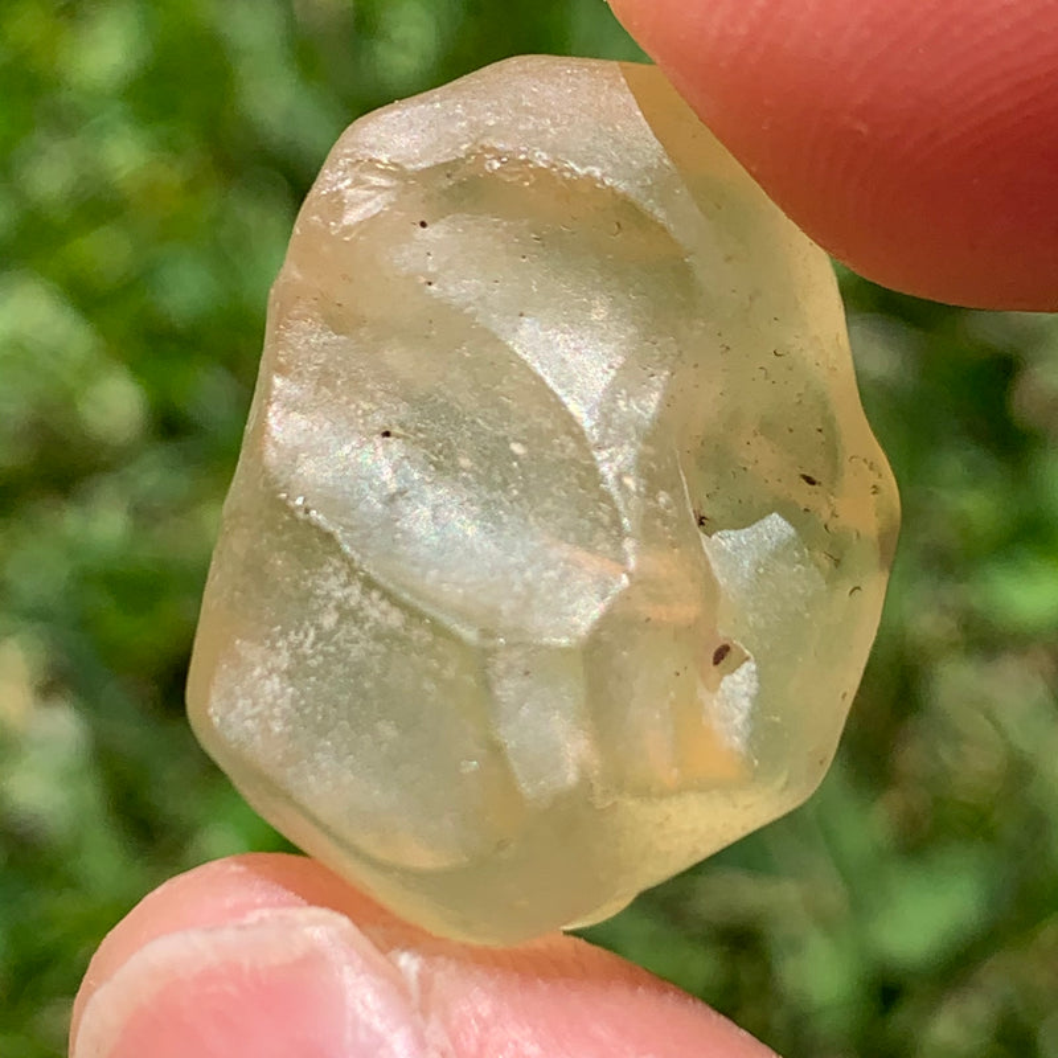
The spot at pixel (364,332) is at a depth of 7.0 centimeters.
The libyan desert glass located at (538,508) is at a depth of 6.7 centimeters.
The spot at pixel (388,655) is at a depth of 6.6 centimeters.
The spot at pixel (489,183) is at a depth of 6.9 centimeters.
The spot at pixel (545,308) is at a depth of 6.8 centimeters.
